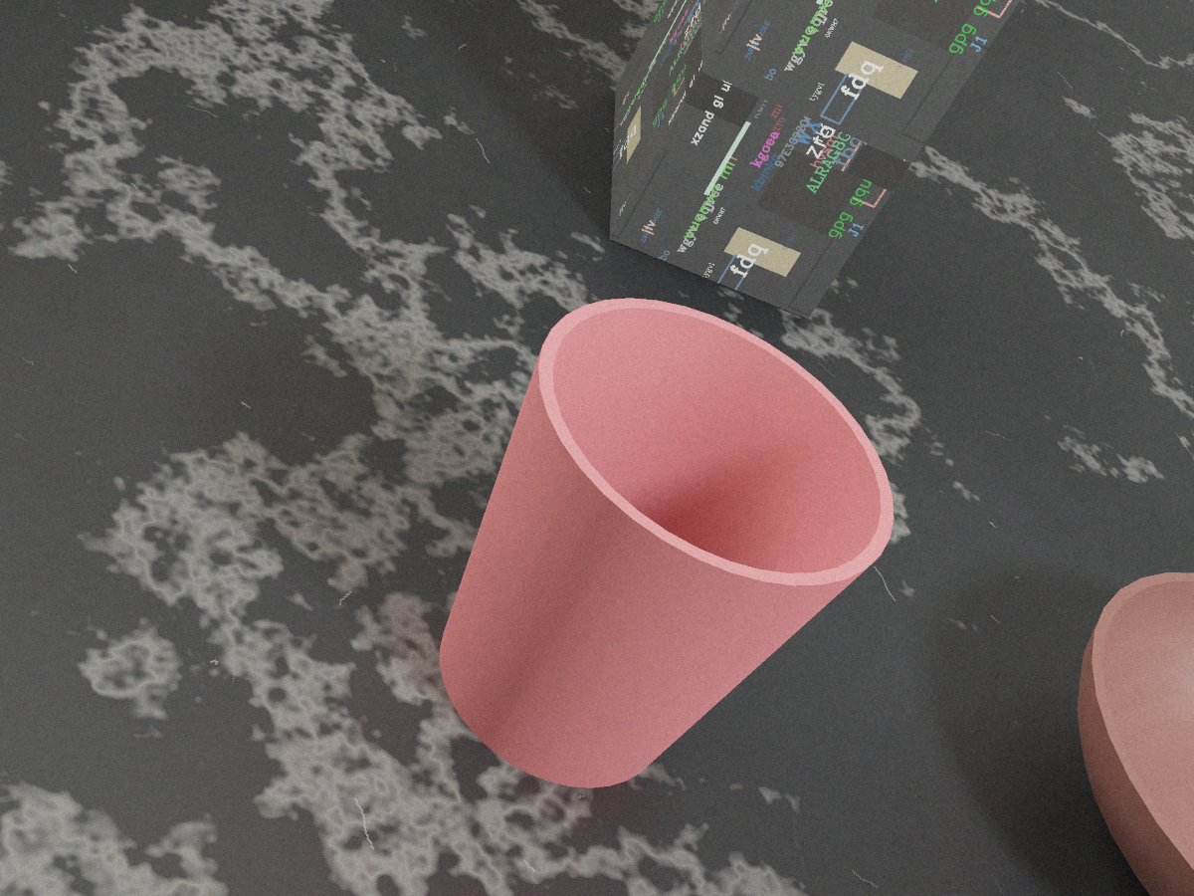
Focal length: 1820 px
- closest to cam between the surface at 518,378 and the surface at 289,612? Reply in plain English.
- Of the two, the surface at 518,378 and the surface at 289,612, the one nearest the camera is the surface at 289,612.
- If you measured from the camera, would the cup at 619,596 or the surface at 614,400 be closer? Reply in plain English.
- Of the cup at 619,596 and the surface at 614,400, the lower depth value goes to the cup at 619,596.
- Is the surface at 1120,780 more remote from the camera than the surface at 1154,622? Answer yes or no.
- No.
